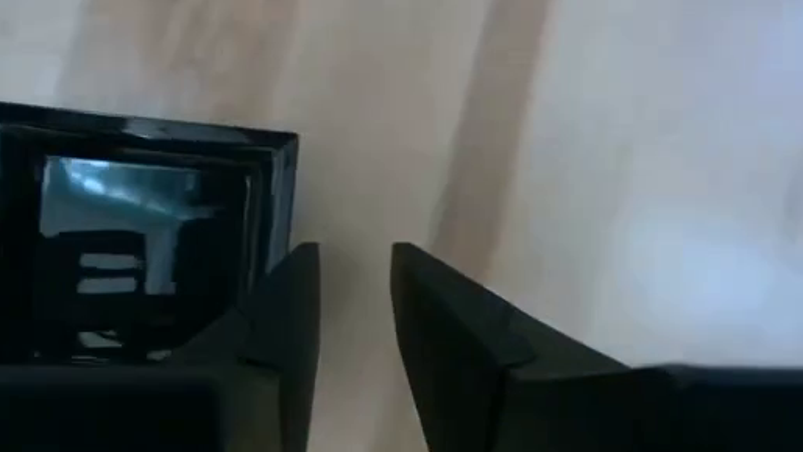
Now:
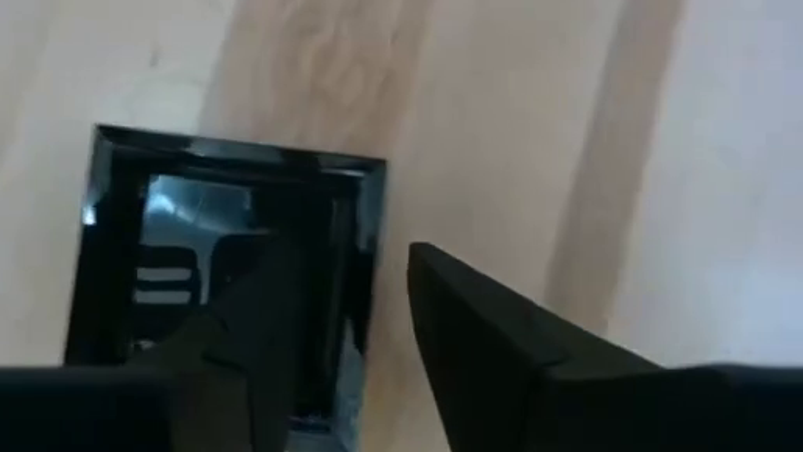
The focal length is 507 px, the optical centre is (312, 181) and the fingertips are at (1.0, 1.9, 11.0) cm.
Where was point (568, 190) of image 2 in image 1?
[447, 161]
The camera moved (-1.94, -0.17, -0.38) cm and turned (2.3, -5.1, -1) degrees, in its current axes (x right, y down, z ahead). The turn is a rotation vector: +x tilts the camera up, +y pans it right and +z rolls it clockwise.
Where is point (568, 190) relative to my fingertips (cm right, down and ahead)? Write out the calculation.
Match in image 1: (447, 161)
Lens distortion: small
With the camera's turn undone = (447, 161) rotated by (-2.3, 5.1, 1) degrees = (497, 184)
Shift in x = 497 - 568 = -71 px
Pixels from centre = 497 - 312 = 185 px
Depth = (focal length * move right - pixels from centre * move ahead) / shift = (507 * (-1.94) - 185 * (-0.38)) / (-71) = (-983.58 - (-70.3)) / (-71) = -913.28 / (-71) = 12.9 cm
Right of the camera = (x - centre x) * depth / focal length = (568 - 312) * 12.9 / 507 = 6.5 cm
Down from the camera = (y - centre y) * depth / focal length = (190 - 181) * 12.9 / 507 = 0.2 cm
From the fingertips = (right, down, depth) - fingertips = (6.5, 0.2, 12.9) - (1.0, 1.9, 11.0) = (5.5, -1.7, 1.9) cm
Is that point where the fingertips would close? no
